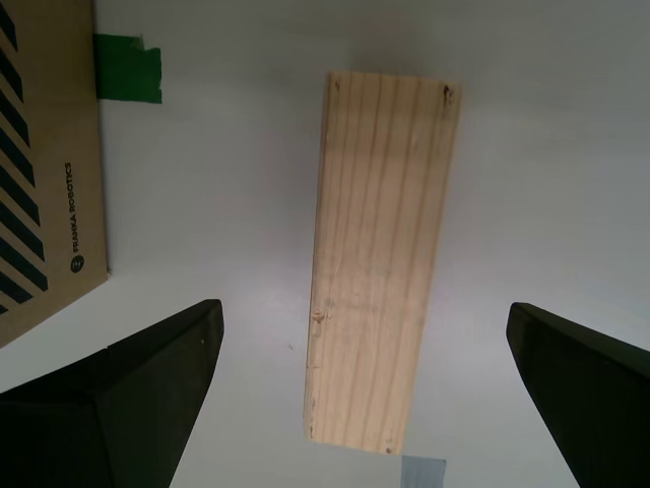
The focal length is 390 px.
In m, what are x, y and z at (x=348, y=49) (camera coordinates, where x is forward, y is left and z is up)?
(0.157, -0.005, 0.078)

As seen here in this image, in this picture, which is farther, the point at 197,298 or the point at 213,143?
the point at 197,298

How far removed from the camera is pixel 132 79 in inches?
6.67

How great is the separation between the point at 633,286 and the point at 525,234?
5.5cm

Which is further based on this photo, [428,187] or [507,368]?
[507,368]

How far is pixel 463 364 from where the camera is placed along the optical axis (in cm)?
19.8

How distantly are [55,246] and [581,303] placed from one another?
230 mm

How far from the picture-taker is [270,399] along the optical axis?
0.714 ft

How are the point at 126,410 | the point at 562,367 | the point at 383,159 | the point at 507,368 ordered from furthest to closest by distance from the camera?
the point at 507,368 > the point at 383,159 > the point at 562,367 > the point at 126,410

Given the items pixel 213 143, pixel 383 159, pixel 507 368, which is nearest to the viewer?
pixel 383 159

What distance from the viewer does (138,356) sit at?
0.231ft

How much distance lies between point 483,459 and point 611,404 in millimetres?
170

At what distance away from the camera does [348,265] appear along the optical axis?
0.119 m

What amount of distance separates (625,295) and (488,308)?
60 millimetres

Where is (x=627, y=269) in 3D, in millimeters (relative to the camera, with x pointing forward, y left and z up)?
(174, -129, -11)

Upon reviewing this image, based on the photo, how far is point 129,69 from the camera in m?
0.168

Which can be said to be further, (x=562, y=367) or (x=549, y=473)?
(x=549, y=473)

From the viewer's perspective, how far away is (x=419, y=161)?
10.8 centimetres

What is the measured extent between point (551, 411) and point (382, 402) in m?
0.058

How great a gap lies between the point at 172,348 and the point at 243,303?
12.2 centimetres

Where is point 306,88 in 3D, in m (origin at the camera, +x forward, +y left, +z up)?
(0.164, 0.012, 0.065)

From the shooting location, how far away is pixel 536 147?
6.37 inches

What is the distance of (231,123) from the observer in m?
0.172
